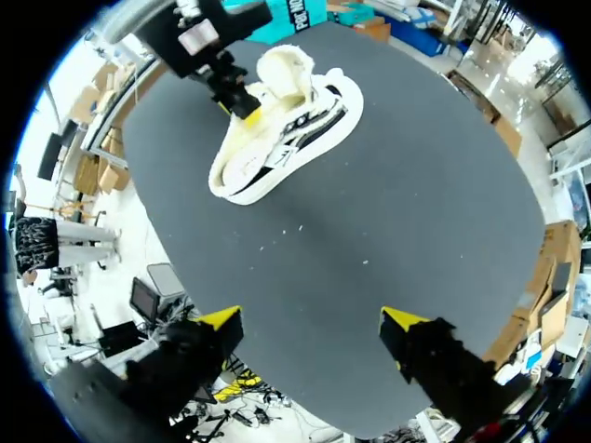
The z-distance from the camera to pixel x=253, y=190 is 0.26 m.
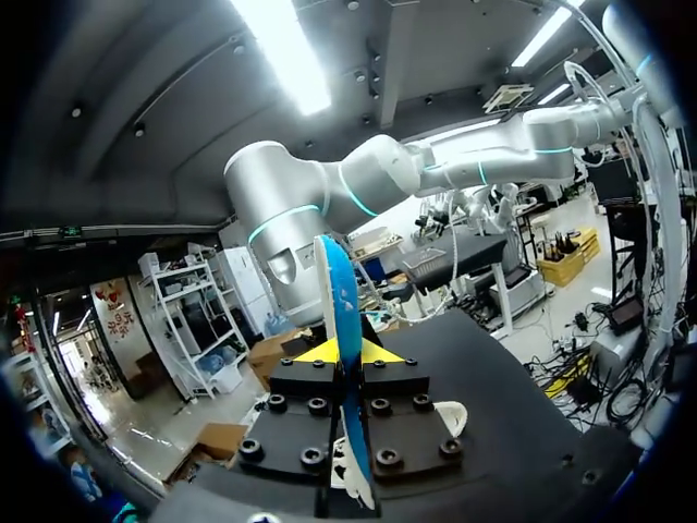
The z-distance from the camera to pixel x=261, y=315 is 4.02 m.
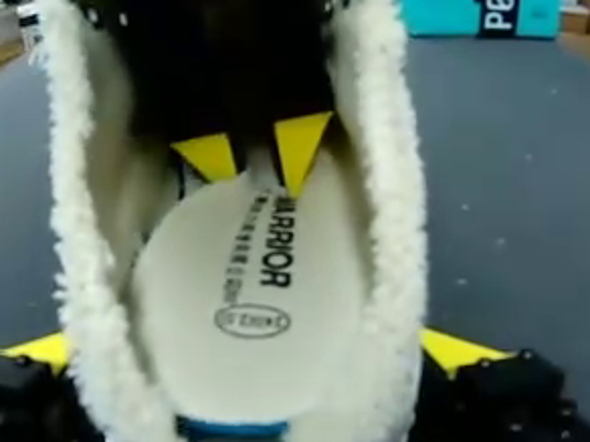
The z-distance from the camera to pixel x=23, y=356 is 0.07 m.
